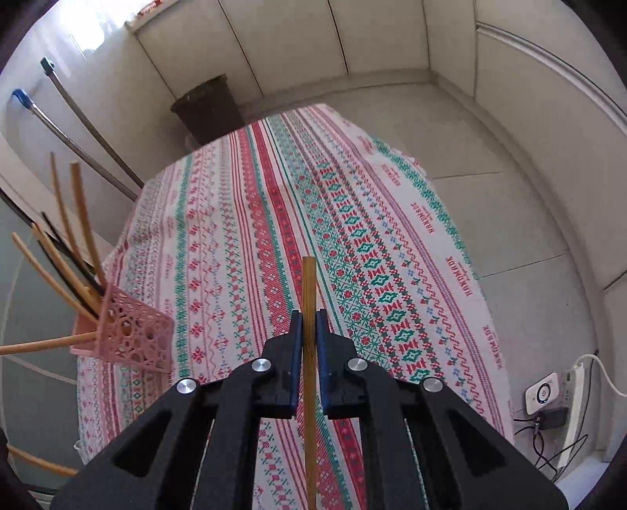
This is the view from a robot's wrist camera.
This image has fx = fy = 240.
estimated depth of pixel (262, 256): 25.2 centimetres
pixel (180, 345) distance from viewpoint: 22.9 centimetres
depth offset pixel (469, 86) relative to pixel (289, 372): 47.6 centimetres
pixel (335, 259) camera depth: 22.9 centimetres
range pixel (262, 256) to pixel (238, 219): 6.9 centimetres
pixel (238, 219) depth (from camera): 28.8 centimetres
pixel (461, 96) camera depth: 65.5 centimetres
